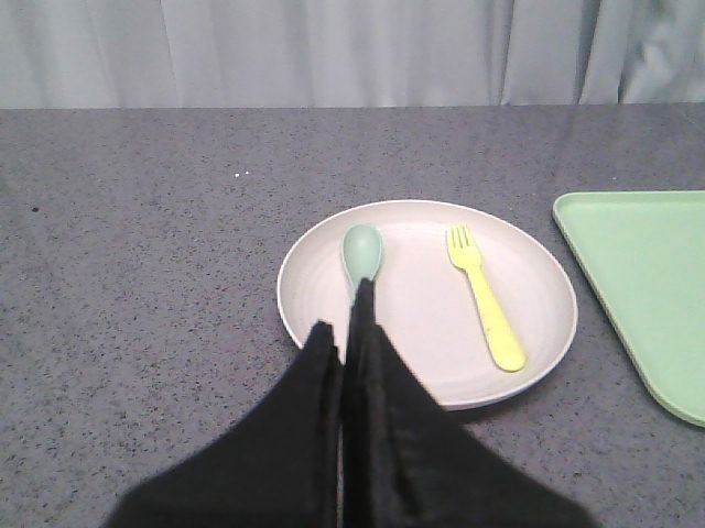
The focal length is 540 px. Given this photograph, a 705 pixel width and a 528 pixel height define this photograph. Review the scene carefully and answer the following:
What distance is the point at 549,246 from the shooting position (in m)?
0.498

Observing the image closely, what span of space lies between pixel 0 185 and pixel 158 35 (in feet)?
0.842

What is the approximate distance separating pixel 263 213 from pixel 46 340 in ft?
0.717

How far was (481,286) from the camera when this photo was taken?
43.2 centimetres

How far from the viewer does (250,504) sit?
0.186 ft

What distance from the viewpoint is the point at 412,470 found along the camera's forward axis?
2.62 inches

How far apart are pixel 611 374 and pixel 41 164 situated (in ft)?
2.026

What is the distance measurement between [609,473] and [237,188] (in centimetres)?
42.5

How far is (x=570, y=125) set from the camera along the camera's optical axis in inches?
27.47

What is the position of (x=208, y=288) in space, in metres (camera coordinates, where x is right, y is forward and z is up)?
(-0.121, 0.454, -0.041)

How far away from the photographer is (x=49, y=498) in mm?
313

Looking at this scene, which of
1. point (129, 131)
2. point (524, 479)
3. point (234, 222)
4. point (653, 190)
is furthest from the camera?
point (129, 131)

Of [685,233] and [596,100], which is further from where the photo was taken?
[596,100]

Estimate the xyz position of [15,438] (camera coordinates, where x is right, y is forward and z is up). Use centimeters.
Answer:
(-21.3, 34.4, -12.6)

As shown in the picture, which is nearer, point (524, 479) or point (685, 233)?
point (524, 479)

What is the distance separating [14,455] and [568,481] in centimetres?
33.5

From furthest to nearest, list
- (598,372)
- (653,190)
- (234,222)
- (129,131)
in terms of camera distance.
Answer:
(129,131)
(653,190)
(234,222)
(598,372)

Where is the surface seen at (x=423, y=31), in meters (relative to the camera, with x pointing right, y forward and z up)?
(0.089, 0.691, 0.266)

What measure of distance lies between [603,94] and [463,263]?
0.442m

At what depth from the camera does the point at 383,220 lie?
499 millimetres

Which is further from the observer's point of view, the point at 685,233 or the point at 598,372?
the point at 685,233

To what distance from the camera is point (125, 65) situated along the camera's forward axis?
705mm

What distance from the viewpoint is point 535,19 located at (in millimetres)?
681
